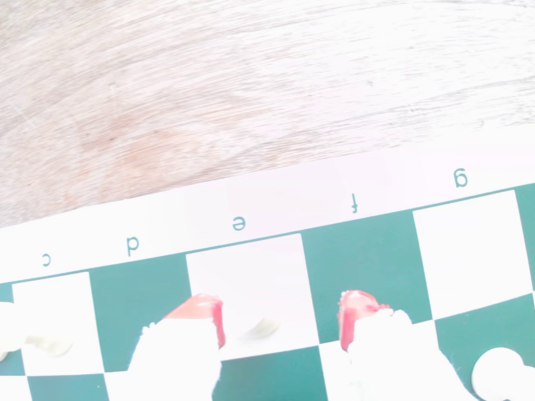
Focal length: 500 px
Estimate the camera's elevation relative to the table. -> ~6.3 inches
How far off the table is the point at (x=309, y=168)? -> ~0.0 inches
